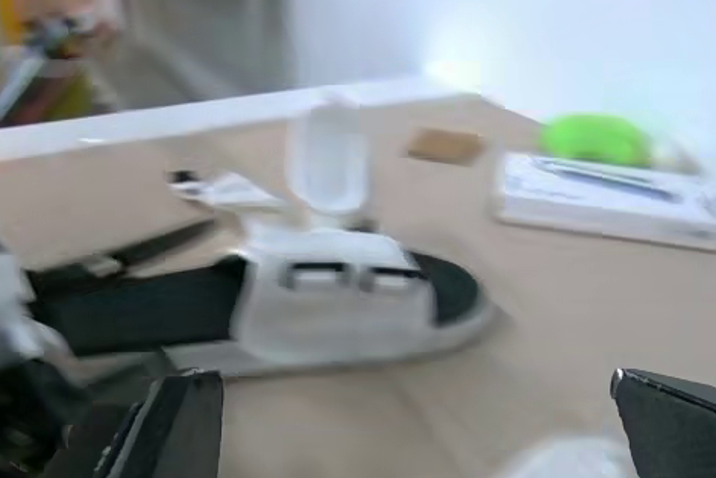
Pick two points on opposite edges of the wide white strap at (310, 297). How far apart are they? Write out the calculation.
Actual size ≈ 10.3 cm
Opposite edges: (240, 297), (433, 297)
Size in the image = 433 − 240 = 193 px
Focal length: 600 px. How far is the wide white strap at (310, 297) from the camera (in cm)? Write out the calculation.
Depth = focal length × actual size / size in the image = 600 × 10.3 / 193 = 32.0 cm
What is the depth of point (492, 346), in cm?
36.3
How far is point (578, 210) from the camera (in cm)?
48.7
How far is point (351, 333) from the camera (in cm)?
32.0
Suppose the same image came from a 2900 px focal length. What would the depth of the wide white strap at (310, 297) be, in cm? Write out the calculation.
Depth = focal length × actual size / size in the image = 2900 × 10.3 / 193 = 154.8 cm
